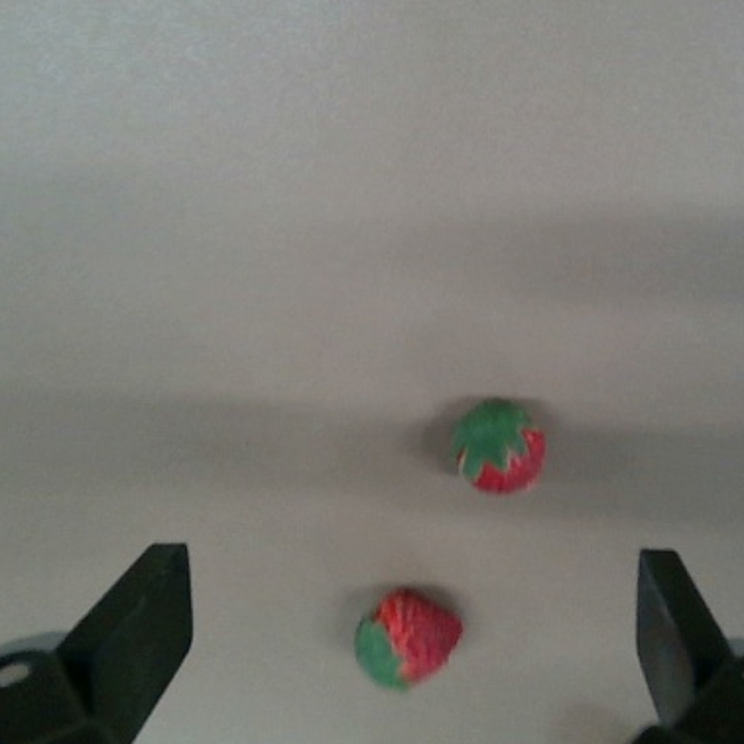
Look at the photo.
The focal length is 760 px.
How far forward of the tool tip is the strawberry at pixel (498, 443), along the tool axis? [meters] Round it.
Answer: 0.08 m ahead.
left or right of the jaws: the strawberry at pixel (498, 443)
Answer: Right, that's it.
